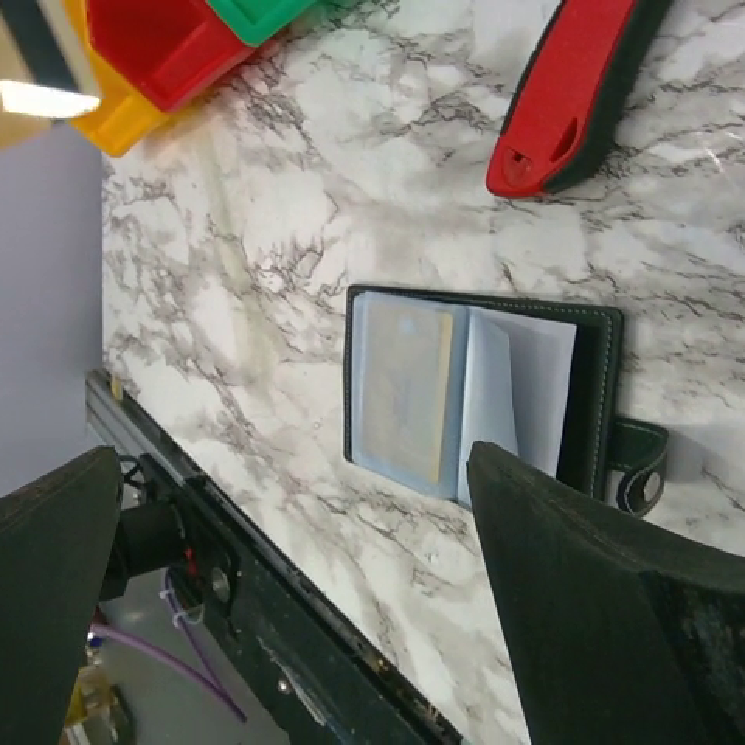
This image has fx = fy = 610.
**If I push the red bin at <197, 55> from its right side, will it move away from the centre or toward the centre of the photo?
A) toward the centre B) away from the centre**
B)

**Which side edge, right or left, could the orange bin at <124, 115> reach only after the longer sideways trip?
A) right B) left**
A)

